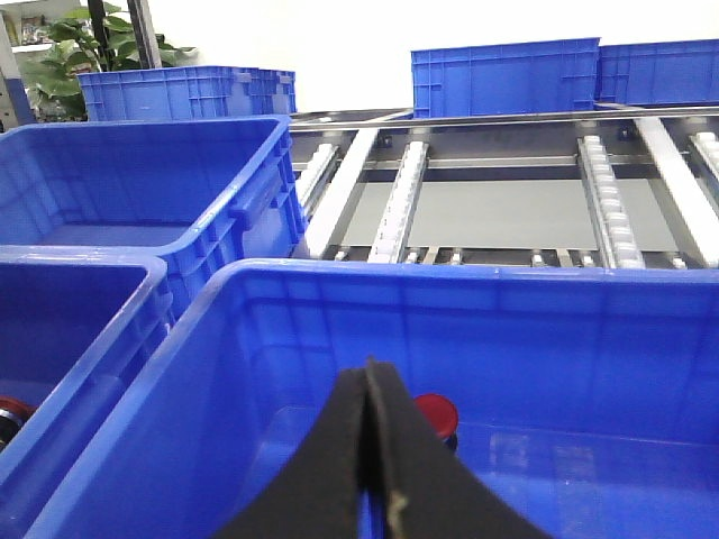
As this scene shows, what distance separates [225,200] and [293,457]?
48.2cm

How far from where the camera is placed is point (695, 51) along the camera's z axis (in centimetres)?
153.3

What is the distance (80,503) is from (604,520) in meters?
0.34

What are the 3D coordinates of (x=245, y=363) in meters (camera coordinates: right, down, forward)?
(-0.091, 0.088, 0.456)

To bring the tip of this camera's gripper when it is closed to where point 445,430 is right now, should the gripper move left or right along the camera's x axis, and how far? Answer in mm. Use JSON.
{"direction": "right", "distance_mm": 60}

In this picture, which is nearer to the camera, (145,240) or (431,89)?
(145,240)

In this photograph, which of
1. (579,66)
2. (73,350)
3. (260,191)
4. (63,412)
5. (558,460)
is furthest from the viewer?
(579,66)

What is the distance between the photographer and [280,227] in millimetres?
681

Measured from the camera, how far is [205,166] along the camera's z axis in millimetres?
776

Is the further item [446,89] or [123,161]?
[446,89]

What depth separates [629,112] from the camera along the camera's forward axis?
99.4cm

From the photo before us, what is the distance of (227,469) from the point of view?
1.411 ft

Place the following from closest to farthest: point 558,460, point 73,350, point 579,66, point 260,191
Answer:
point 558,460
point 73,350
point 260,191
point 579,66

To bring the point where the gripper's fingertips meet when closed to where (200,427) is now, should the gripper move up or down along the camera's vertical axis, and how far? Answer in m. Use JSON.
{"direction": "down", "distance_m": 0.087}

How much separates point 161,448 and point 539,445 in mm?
293

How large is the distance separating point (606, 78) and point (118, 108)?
1.38 m

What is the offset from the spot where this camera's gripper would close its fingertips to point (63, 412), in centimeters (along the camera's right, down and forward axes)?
(-17.9, 6.2, 22.0)

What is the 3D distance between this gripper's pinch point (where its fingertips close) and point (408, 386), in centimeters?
36.2

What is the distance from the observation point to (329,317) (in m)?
0.44

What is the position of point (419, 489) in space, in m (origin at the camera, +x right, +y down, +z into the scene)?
(0.008, 0.030, 0.071)

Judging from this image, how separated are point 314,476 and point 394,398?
2.6cm

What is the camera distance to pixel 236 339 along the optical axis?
440mm

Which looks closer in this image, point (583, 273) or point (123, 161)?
point (583, 273)

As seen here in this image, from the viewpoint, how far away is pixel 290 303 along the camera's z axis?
0.44 metres

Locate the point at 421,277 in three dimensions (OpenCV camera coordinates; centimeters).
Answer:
(4.8, 1.5, 40.1)

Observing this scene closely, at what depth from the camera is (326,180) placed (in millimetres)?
990

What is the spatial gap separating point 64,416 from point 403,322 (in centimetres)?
23.6
